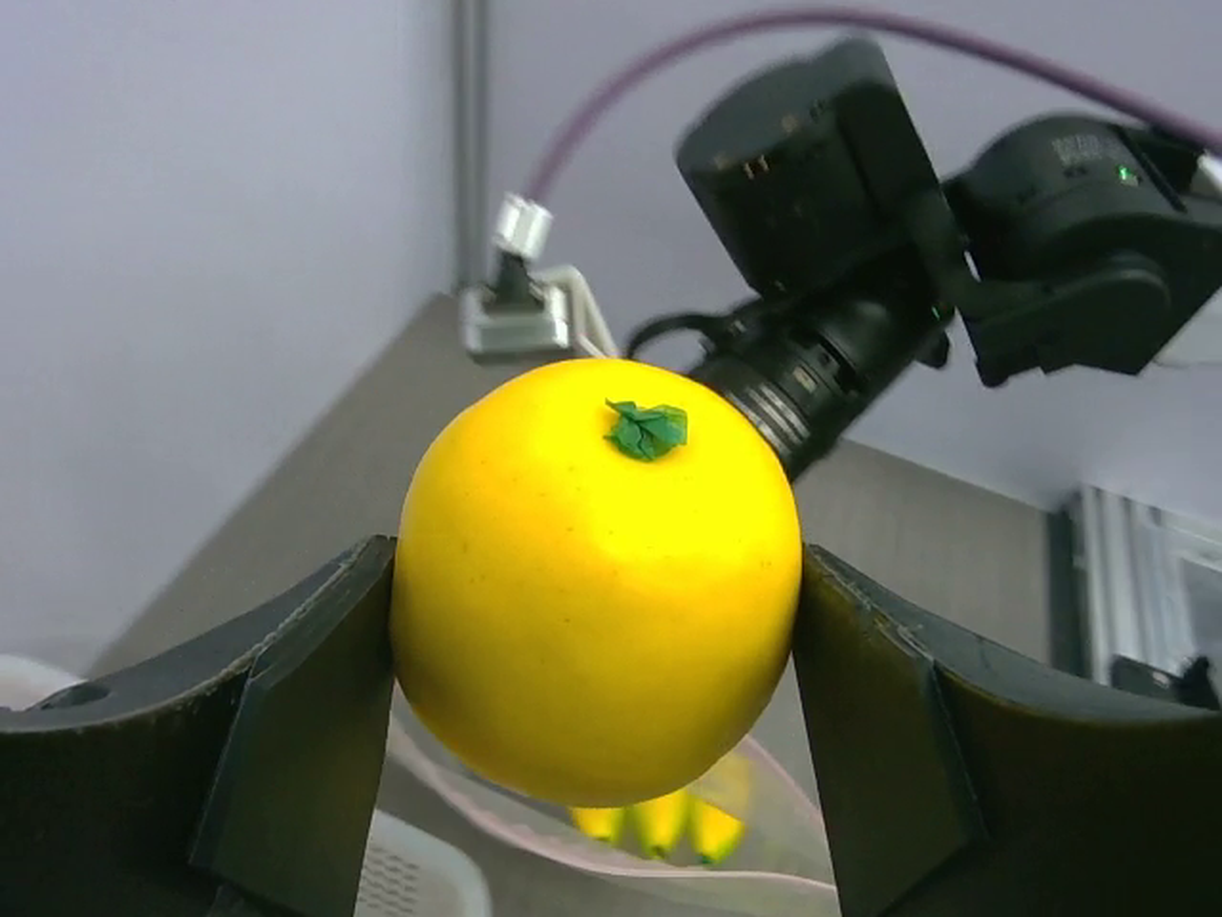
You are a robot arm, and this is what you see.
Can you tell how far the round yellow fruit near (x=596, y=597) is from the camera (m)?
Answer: 0.108 m.
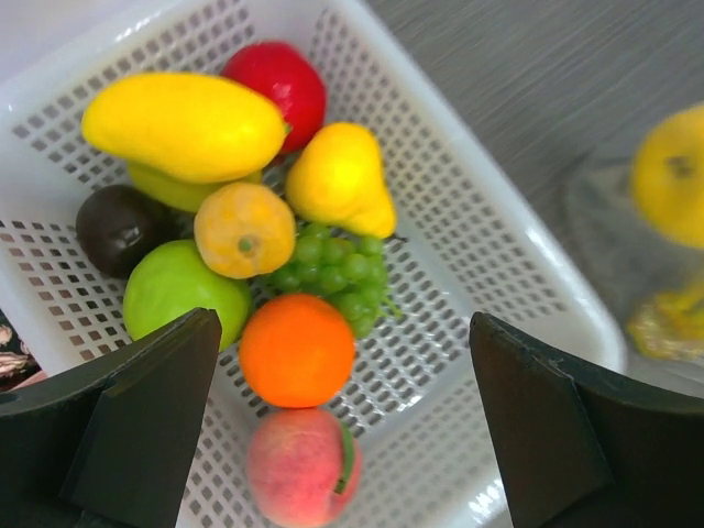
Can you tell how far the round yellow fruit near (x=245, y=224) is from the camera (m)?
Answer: 0.244 m.
